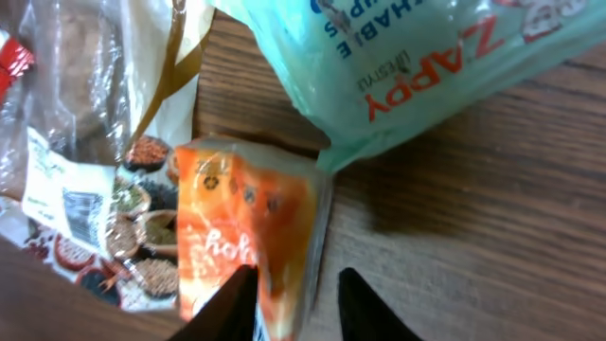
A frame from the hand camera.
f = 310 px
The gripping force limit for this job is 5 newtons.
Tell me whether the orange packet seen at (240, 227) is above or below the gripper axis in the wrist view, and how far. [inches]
0.5 in up

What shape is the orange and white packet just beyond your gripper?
It is roughly rectangular.

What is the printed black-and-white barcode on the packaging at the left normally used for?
A barcode is normally scanned to identify a product, such as at a checkout.

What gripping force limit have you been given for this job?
My gripping force limit is 5 newtons.

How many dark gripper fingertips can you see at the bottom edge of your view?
I can see two dark fingertips at the bottom edge.

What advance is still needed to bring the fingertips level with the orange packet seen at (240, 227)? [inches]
0.5 in

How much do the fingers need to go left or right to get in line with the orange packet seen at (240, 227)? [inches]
0.8 in left

